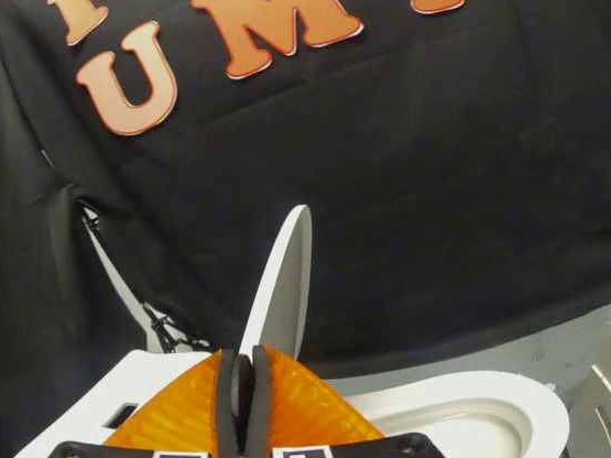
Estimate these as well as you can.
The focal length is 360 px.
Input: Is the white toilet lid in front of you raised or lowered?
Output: Raised
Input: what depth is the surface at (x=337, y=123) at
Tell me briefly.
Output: Close to 90.2cm.
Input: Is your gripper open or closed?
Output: My gripper is closed.
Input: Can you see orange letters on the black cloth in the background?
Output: Yes
